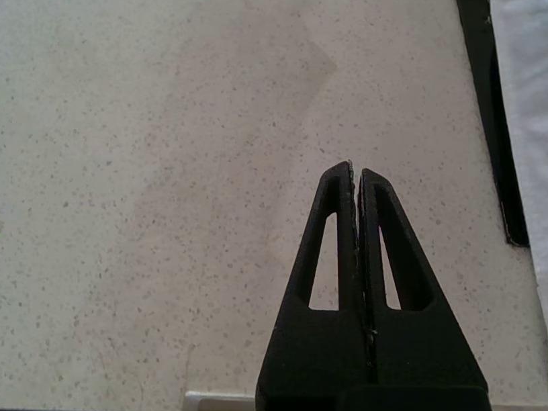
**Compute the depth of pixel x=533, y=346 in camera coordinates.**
0.259 metres.

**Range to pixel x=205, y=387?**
0.274 metres.

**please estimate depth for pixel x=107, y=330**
0.298 metres.

